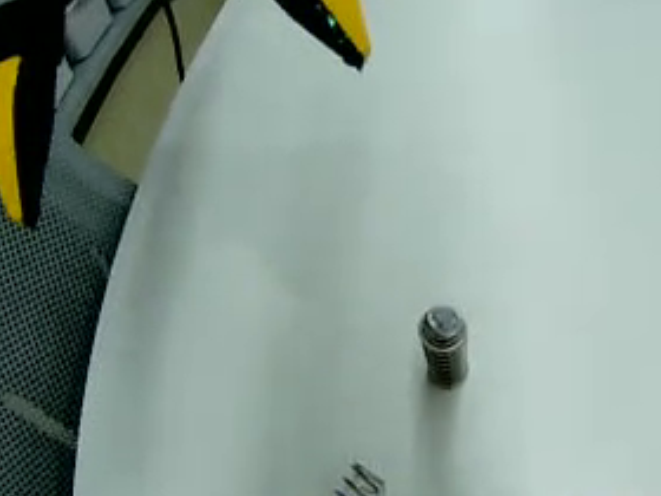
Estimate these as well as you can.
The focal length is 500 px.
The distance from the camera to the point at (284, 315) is 9 in.
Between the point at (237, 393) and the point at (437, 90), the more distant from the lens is the point at (437, 90).
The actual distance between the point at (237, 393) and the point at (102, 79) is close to 71 in.
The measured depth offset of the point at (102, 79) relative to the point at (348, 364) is 57 in.
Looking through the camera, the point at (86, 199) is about 11 in away.
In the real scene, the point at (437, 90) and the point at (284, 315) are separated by 6 in, point to point.
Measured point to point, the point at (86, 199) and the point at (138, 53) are 74 in apart.
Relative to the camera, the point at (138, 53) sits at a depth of 73 in.
